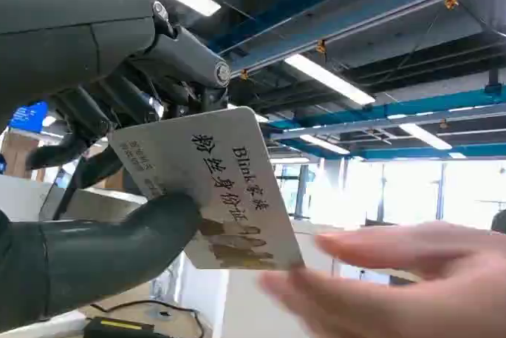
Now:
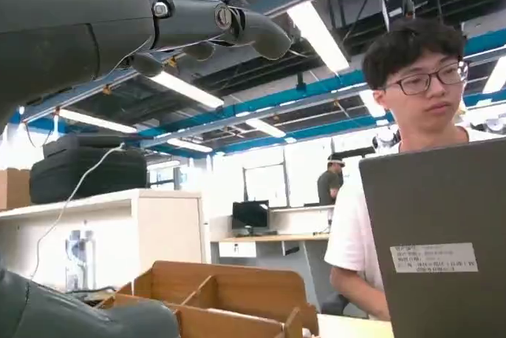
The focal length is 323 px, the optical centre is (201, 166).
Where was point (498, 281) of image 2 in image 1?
out of view
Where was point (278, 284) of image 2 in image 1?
out of view
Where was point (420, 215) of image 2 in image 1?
out of view
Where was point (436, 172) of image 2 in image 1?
out of view
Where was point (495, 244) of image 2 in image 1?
out of view
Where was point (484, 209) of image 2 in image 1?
out of view
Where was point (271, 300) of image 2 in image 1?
out of view
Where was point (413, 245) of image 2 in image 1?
out of view
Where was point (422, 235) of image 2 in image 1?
out of view
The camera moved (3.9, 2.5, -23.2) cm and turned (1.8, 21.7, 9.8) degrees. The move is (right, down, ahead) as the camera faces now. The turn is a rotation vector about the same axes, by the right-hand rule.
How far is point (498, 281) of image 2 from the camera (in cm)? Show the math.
In image 1: out of view, so can't triangulate
Depth ≈ 27.7 cm
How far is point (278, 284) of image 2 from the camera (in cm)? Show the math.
In image 1: out of view, so can't triangulate
Depth ≈ 26.0 cm
